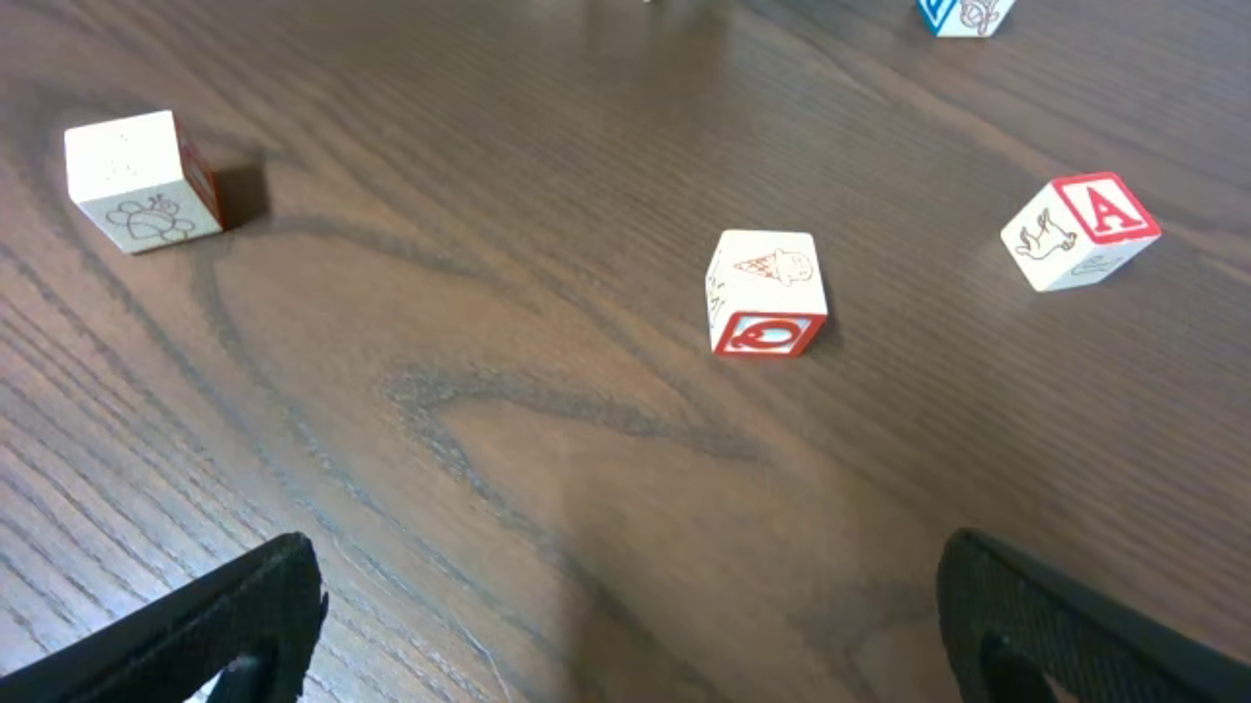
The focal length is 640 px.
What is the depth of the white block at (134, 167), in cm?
19.7
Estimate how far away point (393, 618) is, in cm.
16.7
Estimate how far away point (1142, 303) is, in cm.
23.9
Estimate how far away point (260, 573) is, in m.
0.084
